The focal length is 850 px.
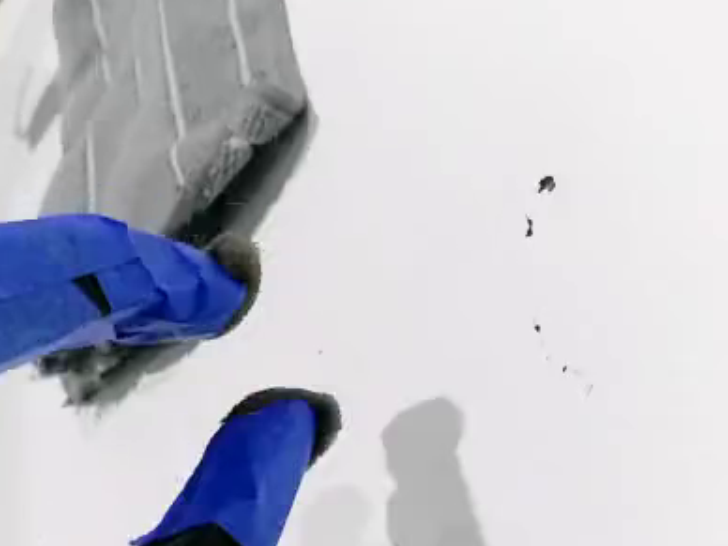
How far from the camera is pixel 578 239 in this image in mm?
154

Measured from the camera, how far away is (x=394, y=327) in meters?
0.18

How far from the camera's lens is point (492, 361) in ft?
0.52

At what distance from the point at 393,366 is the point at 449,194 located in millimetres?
39

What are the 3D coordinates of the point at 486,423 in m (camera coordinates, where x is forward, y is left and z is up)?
(0.154, -0.023, -0.028)

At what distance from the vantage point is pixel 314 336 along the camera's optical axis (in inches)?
8.00

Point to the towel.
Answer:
(171, 44)

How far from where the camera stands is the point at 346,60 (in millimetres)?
241

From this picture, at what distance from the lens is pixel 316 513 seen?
181mm

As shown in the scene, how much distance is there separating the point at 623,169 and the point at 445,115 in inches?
2.11

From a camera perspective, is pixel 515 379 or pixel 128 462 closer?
pixel 515 379

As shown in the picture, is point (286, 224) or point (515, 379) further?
point (286, 224)

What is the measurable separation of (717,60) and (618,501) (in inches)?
2.95

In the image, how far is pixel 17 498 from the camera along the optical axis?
30.9cm

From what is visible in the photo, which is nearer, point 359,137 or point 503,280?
point 503,280

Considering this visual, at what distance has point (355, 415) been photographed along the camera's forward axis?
184 millimetres

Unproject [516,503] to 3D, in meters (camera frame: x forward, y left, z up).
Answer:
(0.143, -0.026, -0.039)
